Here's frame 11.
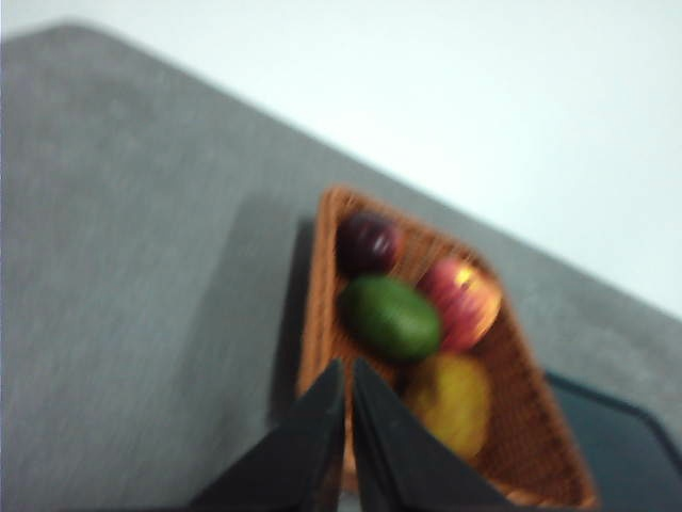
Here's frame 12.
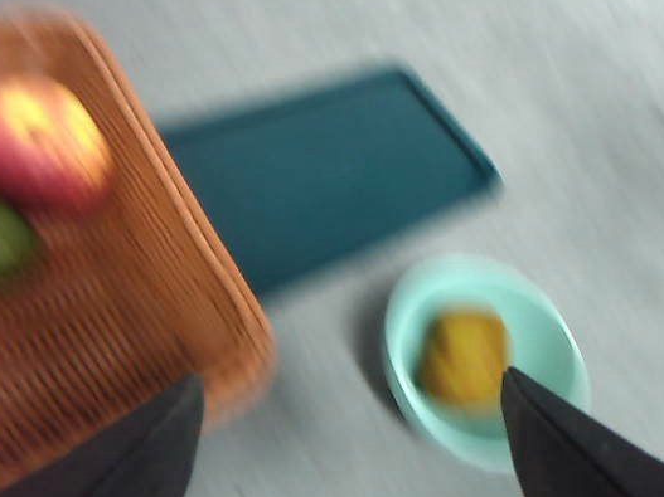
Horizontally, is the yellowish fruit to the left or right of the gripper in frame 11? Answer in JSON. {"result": "right"}
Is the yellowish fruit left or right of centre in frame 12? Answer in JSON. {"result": "right"}
